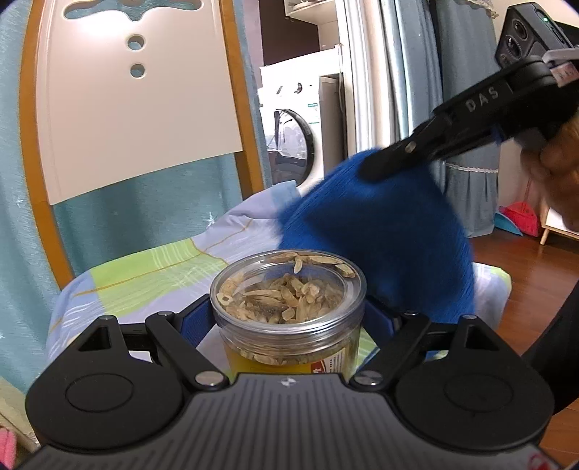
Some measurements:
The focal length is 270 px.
Is the distance from the camera to point (175, 37) greater than the distance to point (86, 90)?
yep
Range to point (167, 362)? (Unit: m) Round it.
0.07 m
Could you check if point (193, 292) is closer to the camera than 0.18 m?
nope
Distance, point (72, 129) to point (193, 292)? (Unit: m) Round it.
0.28 m
Check which of point (119, 175) and point (410, 55) is farther from the camera.
point (410, 55)
how far point (175, 37) from point (410, 55)
(Unit: m) Round it.
1.10 m
What depth does the camera see point (72, 129) at? (Unit: m) Round it.
0.25 m
